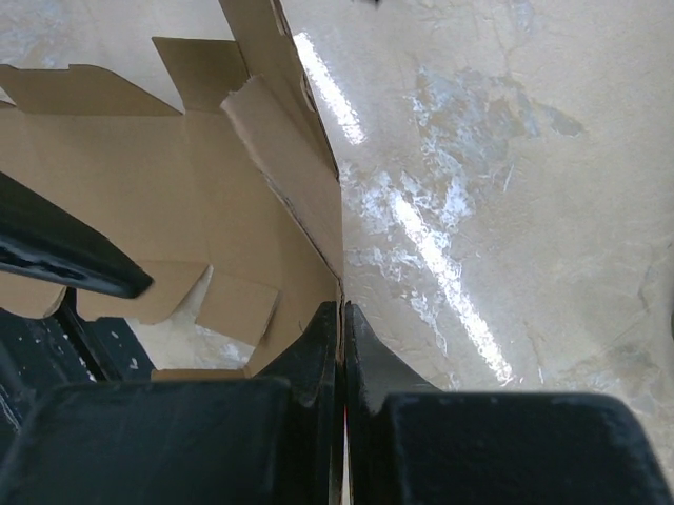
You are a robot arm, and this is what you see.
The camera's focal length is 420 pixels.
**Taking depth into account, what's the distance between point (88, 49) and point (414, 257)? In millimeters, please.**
270 millimeters.

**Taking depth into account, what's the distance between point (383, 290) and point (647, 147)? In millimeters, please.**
201 millimeters.

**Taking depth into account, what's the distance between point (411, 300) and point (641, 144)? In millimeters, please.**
186 millimeters.

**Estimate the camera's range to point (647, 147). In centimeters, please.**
27.4 centimeters.

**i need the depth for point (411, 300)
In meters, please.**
0.283 meters.

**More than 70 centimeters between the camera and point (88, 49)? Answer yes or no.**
No.

